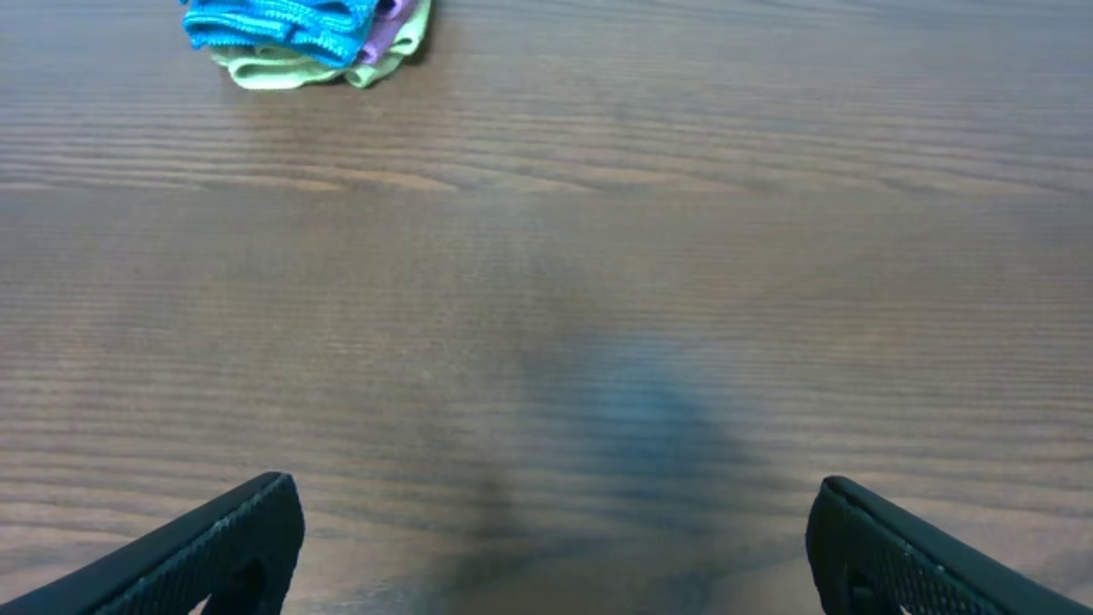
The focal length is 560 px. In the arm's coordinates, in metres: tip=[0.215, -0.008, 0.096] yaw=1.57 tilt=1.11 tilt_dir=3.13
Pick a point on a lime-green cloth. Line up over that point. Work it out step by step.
Lime-green cloth: at (267, 67)
Where the gripper would land: (537, 613)
Offset right in the picture ~ -0.175 m
Offset up in the picture ~ 0.297 m
Picture right, in the arm's axes = (cos(yaw), sin(yaw)) = (cos(1.57), sin(1.57)) = (0.001, 1.000)
Picture up, in the arm's axes = (-sin(yaw), cos(yaw)) = (-1.000, 0.001)
Move = offset right * picture right + offset up * picture up = -0.175 * (0.001, 1.000) + 0.297 * (-1.000, 0.001) = (-0.297, -0.175) m
Target = tip + move = (0.215, -0.008) + (-0.297, -0.175) = (-0.082, -0.183) m
Distance to move = sqrt((-0.297)**2 + (-0.175)**2) = 0.345 m
Already lined up (within 0.02 m)? 0.345 >= 0.02, so no
